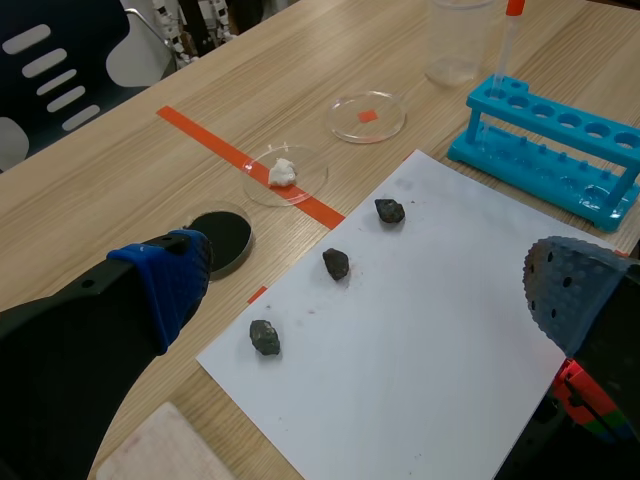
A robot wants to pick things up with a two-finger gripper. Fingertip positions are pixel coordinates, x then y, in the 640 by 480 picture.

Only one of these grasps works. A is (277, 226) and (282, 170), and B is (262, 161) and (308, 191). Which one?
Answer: B

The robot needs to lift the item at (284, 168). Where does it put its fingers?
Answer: [[259, 181], [305, 169]]

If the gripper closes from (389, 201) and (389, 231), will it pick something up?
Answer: Yes

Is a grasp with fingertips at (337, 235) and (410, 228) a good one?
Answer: No

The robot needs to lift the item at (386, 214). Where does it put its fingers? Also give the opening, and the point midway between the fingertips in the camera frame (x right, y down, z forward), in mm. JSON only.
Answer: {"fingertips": [[350, 210], [428, 218]], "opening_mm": 72, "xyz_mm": [61, -31, 369]}

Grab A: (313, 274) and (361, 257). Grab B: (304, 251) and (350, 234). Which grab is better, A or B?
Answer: A

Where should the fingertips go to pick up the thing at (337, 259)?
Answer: [[312, 270], [361, 262]]

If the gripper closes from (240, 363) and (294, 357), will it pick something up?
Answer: No

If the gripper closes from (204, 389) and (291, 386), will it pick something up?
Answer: No

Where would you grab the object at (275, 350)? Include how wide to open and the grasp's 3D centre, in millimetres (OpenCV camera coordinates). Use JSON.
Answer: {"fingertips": [[241, 343], [293, 335]], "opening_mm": 42, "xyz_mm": [-44, 72, 308]}

